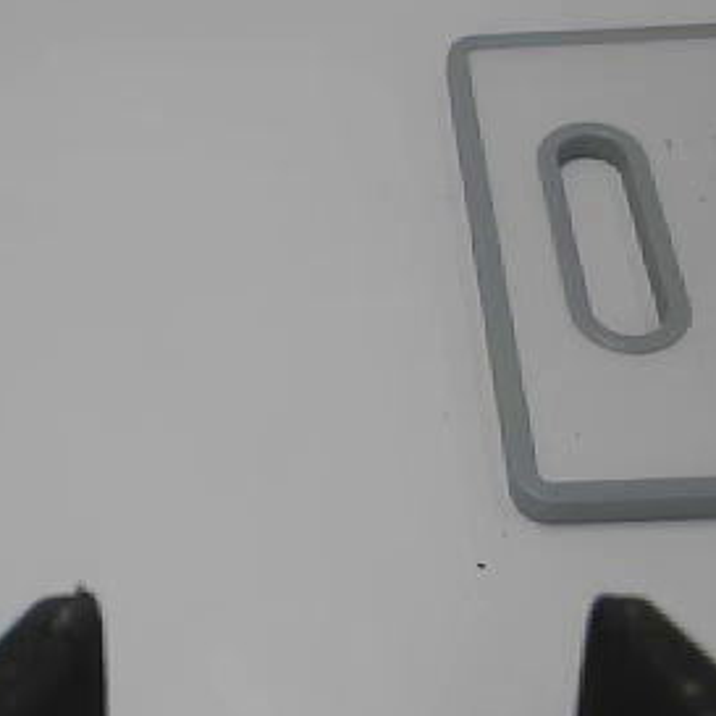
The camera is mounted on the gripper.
> Can the hand, opened 6 cm, get around the grey slot handle?
Yes.
> Where along the depth axis is the grey slot handle, counting from the camera in cm? A rough figure will do.
~49 cm.
